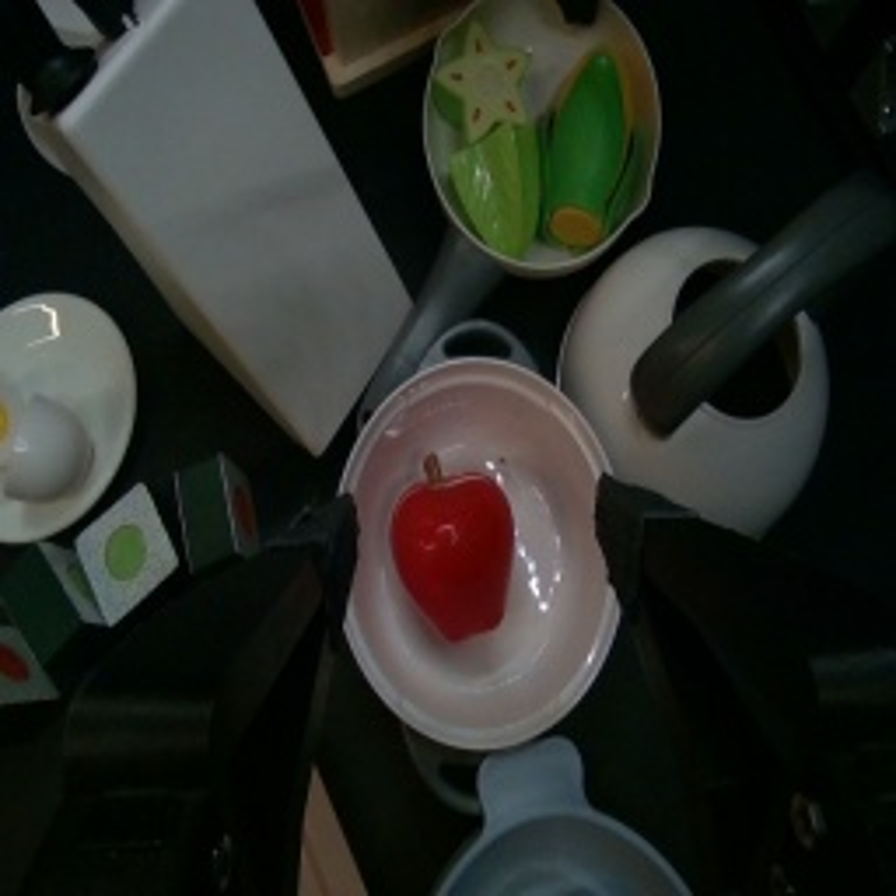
Working up from the photo's lower edge, would the red fruit located at 453,537 be met later than the white kettle?
a: yes
b: no

b

From the camera's view, would pushing the red fruit located at 453,537 on its right side make it slide toward the white kettle?
a: yes
b: no

b

If tape were laid horizontally from the left edge of the picture, which would it reach only using more tape, the red fruit located at 453,537 or the white kettle?
a: the red fruit
b: the white kettle

b

Trimming the picture strip by strip from its bottom, does the red fruit located at 453,537 survive longer than the white kettle?
a: no
b: yes

a

